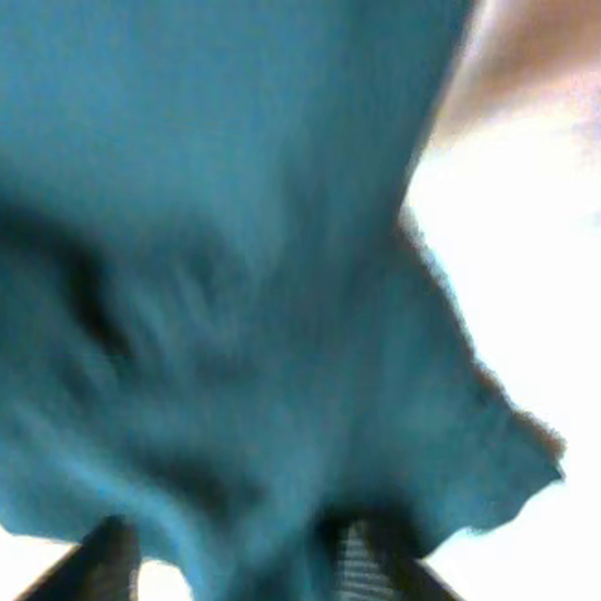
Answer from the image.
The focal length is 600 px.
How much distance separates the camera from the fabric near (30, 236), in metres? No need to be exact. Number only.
0.14
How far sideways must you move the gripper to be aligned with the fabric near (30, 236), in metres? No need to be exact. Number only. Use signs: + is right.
-0.05
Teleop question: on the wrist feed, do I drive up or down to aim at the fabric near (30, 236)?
up
